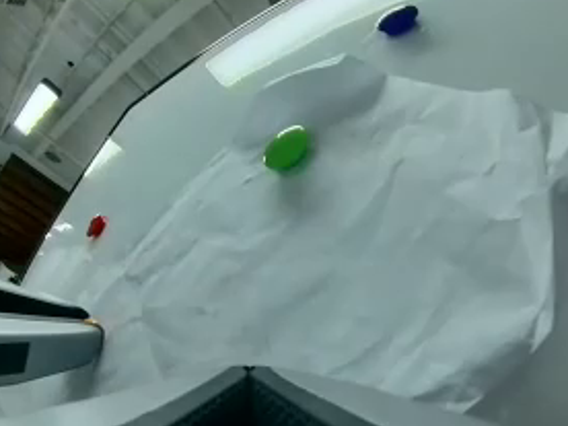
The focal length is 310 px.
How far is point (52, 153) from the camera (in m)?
3.090
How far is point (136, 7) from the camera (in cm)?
157.7
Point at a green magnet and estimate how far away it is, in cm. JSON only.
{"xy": [289, 149], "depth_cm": 16.5}
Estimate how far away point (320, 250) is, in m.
0.123
